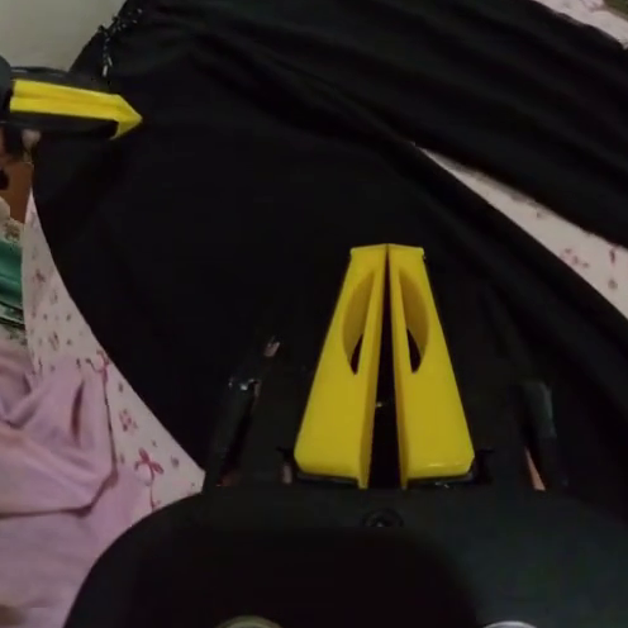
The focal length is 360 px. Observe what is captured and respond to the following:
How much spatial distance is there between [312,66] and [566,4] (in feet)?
1.05

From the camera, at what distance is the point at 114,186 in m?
0.34

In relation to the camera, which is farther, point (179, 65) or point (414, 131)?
point (179, 65)

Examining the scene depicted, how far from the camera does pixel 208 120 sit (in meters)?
0.32

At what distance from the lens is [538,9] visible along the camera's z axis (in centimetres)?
23.1

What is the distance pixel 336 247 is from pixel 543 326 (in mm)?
153

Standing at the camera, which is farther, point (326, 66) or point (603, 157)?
point (326, 66)

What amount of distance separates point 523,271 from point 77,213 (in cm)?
44.3

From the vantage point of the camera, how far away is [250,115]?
11.89 inches

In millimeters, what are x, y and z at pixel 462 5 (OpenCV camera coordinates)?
(146, -322, 260)

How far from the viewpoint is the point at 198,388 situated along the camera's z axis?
0.27 meters

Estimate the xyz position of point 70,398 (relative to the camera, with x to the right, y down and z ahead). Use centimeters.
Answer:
(-23.6, 8.7, 30.5)

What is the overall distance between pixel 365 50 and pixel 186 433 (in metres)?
0.37

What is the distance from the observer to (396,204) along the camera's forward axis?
9.69 inches

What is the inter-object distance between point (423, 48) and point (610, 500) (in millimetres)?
405

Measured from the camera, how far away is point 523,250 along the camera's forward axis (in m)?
0.21

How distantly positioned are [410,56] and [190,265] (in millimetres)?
275

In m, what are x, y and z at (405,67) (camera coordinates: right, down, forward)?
(0.077, -0.221, 0.263)

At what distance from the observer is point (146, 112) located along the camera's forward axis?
35.1 centimetres

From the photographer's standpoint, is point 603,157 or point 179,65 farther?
point 179,65

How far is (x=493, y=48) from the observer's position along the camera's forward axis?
0.24 metres
